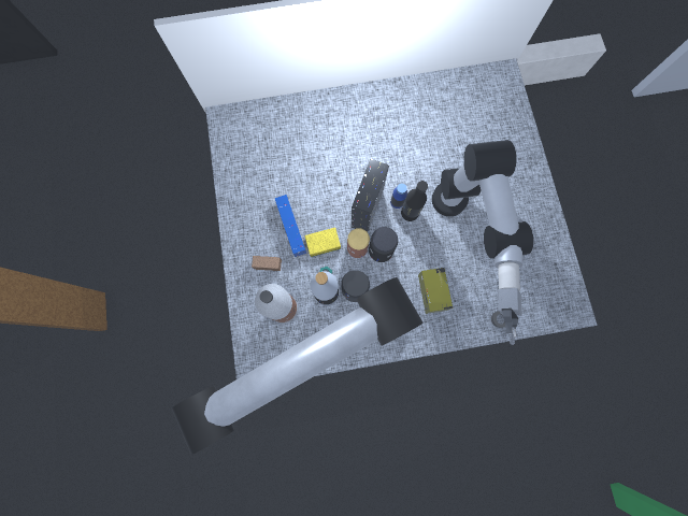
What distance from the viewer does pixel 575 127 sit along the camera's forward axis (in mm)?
2370

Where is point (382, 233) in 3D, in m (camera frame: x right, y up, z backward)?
(0.111, 0.070, -1.214)

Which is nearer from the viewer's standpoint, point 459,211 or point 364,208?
point 364,208

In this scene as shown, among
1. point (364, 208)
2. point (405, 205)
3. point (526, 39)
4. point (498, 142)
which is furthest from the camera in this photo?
point (526, 39)

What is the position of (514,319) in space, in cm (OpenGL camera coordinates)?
(42.7, -15.5, -104.6)

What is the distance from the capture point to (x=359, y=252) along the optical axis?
4.132 ft

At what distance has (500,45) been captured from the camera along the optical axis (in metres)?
1.421

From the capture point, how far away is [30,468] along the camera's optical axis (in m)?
1.990

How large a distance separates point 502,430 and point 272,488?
1.135m

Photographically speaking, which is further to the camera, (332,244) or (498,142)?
(332,244)

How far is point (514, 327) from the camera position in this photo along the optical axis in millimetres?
1026

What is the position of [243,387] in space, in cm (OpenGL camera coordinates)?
(-20.1, -25.9, -83.4)

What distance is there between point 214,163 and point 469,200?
34.16 inches

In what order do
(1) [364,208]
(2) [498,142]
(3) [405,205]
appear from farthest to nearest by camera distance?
(3) [405,205] → (1) [364,208] → (2) [498,142]

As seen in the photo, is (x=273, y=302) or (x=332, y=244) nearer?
(x=273, y=302)

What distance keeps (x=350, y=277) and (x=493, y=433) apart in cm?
132.8

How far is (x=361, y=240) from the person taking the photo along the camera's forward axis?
1.232 metres

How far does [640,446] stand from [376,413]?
4.165 feet

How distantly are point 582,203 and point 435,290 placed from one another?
149.6 cm

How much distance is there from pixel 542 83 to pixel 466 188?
1716mm

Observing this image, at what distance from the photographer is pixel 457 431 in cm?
201.8

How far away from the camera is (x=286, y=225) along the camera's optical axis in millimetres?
1320

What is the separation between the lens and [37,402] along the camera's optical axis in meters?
2.056
